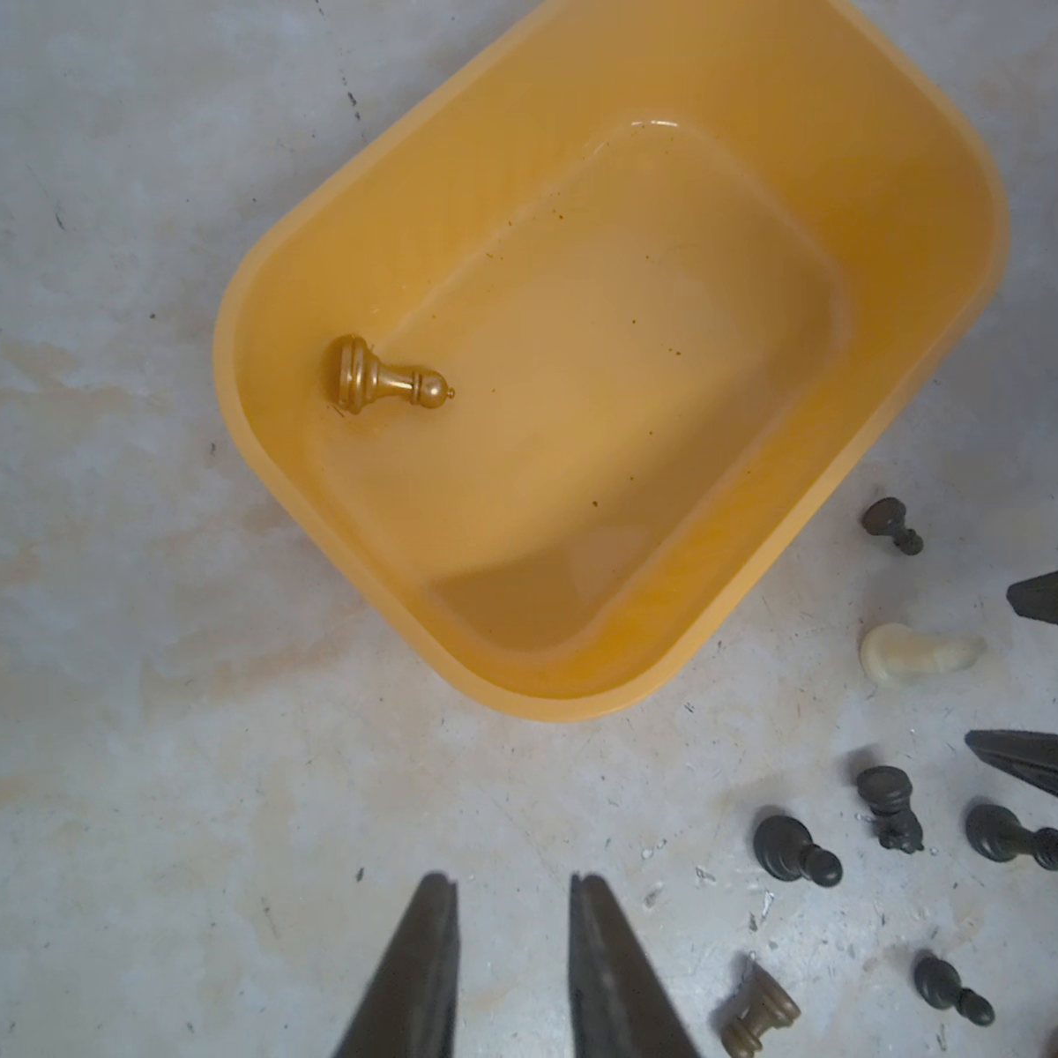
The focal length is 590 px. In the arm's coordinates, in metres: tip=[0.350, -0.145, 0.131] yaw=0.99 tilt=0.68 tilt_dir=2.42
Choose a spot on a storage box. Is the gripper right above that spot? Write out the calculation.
Storage box: pixel (912, 237)
Where the gripper would land: (453, 773)
Error right in the image: about 0.167 m
Error up in the image: about 0.180 m
Image right, in the arm's axes = (cos(yaw), sin(yaw)) = (cos(0.99), sin(0.99)) = (0.549, 0.836)
Image up, in the arm's axes = (-sin(yaw), cos(yaw)) = (-0.836, 0.549)
Move = error right * image right + error up * image up = 0.167 * (0.549, 0.836) + 0.180 * (-0.836, 0.549) = (-0.059, 0.238) m
New position = tip + move = (0.350, -0.145) + (-0.059, 0.238) = (0.291, 0.093) m
Distance to move = sqrt((-0.059)^2 + 0.238^2) = 0.245 m
Lined up (within 0.02 m)? 0.245 >= 0.02, so no
